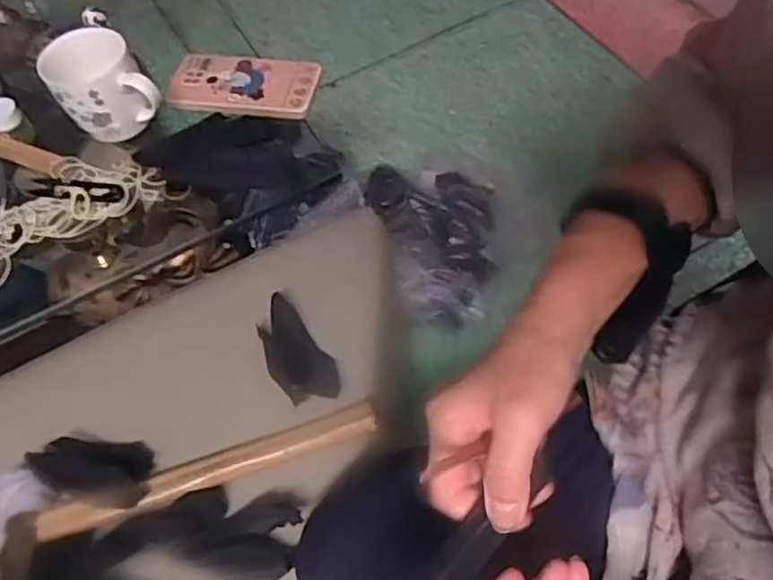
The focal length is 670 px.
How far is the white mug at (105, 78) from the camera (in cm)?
66.4
